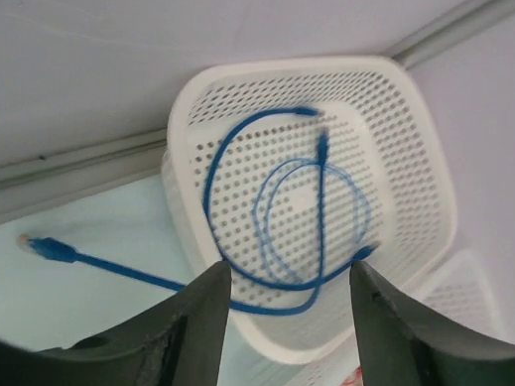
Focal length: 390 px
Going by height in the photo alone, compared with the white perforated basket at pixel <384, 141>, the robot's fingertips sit lower.
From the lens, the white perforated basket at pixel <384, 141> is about 51cm away.
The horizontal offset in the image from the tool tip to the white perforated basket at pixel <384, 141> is 12cm right.
